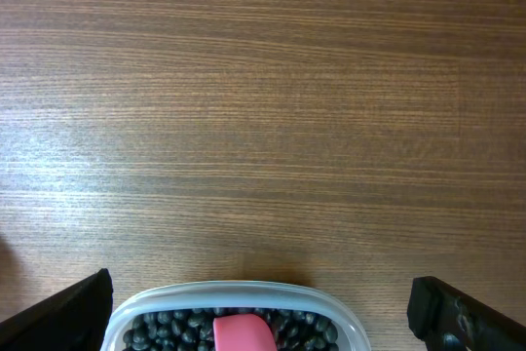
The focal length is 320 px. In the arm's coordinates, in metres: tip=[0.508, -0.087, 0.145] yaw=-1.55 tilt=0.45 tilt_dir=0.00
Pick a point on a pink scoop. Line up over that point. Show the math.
Pink scoop: pixel (242, 330)
Going straight down, the gripper lands at: (264, 224)
Error right in the picture ≈ -0.014 m
Error up in the picture ≈ -0.056 m
Picture right, in the arm's axes = (cos(yaw), sin(yaw)) = (cos(-1.55), sin(-1.55)) = (0.021, -1.000)
Picture up, in the arm's axes = (-sin(yaw), cos(yaw)) = (1.000, 0.021)
Move = error right × picture right + error up × picture up = -0.014 × (0.021, -1.000) + (-0.056) × (1.000, 0.021) = (-0.056, 0.013) m
New position = tip + move = (0.508, -0.087) + (-0.056, 0.013) = (0.452, -0.074) m
Distance to move = √((-0.056)² + 0.013²) = 0.057 m
Already lined up (within 0.02 m)? 0.057 ≥ 0.02, so no
